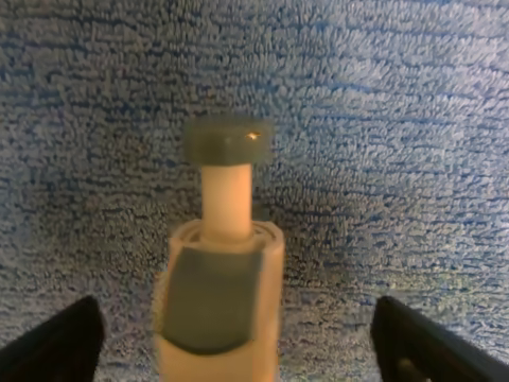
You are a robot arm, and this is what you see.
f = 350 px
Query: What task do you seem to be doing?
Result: I seem to be reaching toward the orange object, perhaps to pick it up, with my gripper open.
Query: Distance from the end of the fingers to the point at pixel (426, 126), please. In inches, please. Number only.
Result: 3.0
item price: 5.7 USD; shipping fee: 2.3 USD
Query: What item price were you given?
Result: The item price I was given is 5.7 USD.
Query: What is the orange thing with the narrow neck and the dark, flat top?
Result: It looks like a toy or model bottle, though it's too blurry for me to be certain.
Query: Which way and how far, on each of its three axes, should the hand travel to reach the point at pixel (218, 308) in inches? Number only. Use signs: + is right and up and forward.
Result: [-0.1, 0.6, -0.4]
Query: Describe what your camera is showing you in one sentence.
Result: A blurry, bottle-shaped orange object with a dark flat top and a dark patch on its body is seen against a blue, textured surface, with dark gripper tips at the lower corners.
